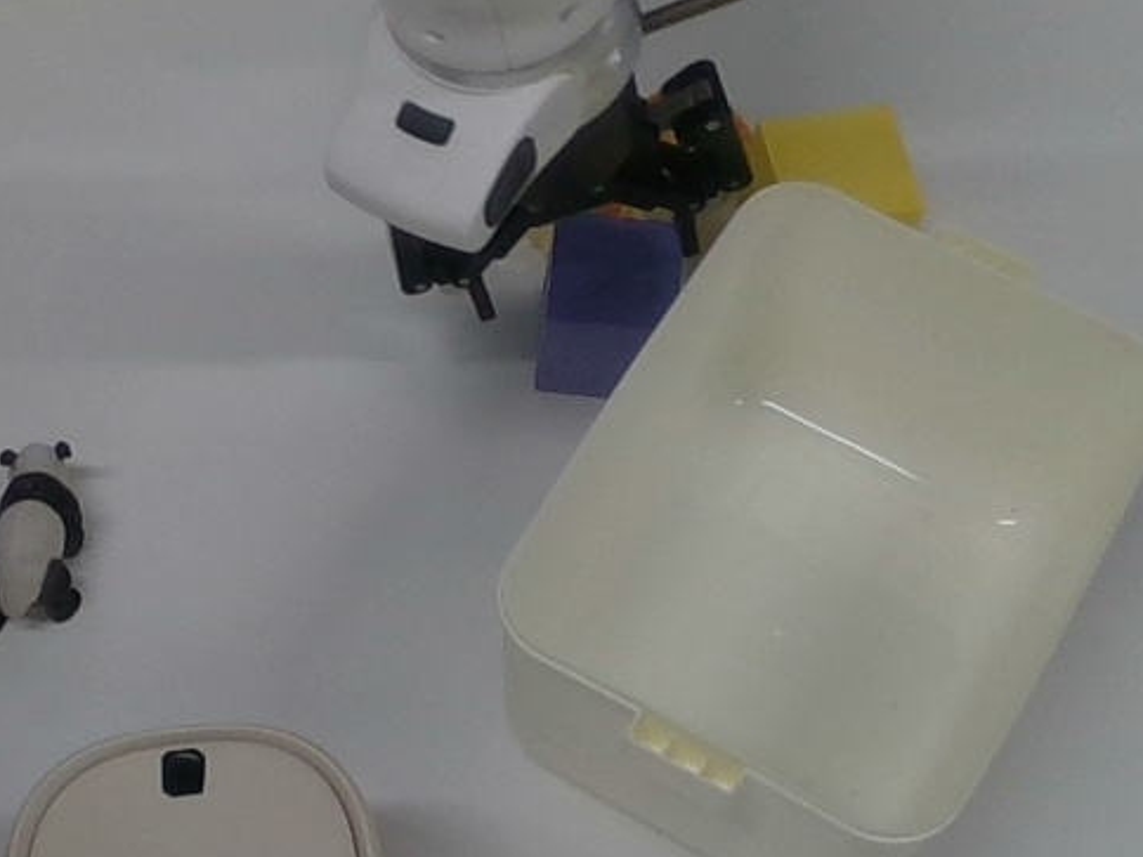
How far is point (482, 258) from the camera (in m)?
0.867
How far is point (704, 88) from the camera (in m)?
0.825
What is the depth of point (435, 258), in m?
0.882
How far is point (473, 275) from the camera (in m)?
0.886
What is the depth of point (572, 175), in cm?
79.2
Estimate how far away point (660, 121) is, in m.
0.831
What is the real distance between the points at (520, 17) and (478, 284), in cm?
21.1
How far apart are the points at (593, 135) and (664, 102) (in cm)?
6.8
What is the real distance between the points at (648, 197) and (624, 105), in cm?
7.6
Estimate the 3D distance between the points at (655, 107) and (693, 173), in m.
0.051
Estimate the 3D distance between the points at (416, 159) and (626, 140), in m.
0.109
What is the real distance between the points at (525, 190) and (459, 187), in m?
0.082
